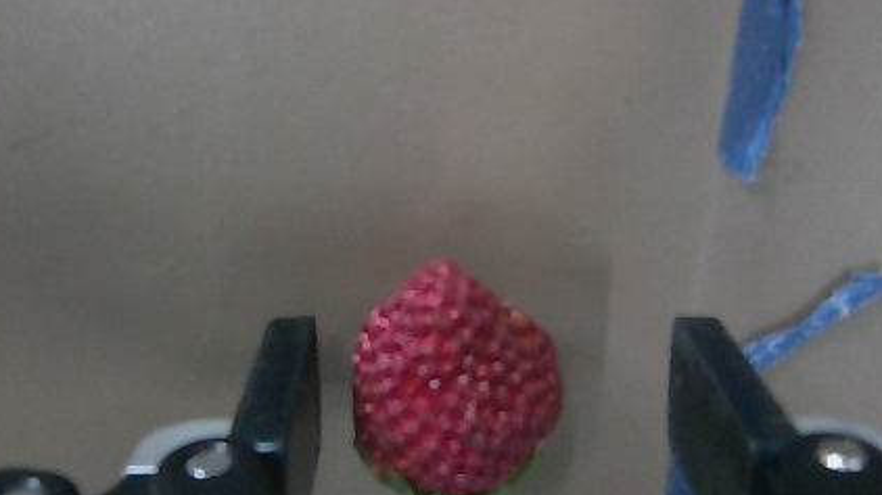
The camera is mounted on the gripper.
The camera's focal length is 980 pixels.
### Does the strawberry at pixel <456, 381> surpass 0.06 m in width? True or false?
false

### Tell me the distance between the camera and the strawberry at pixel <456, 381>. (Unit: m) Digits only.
0.131

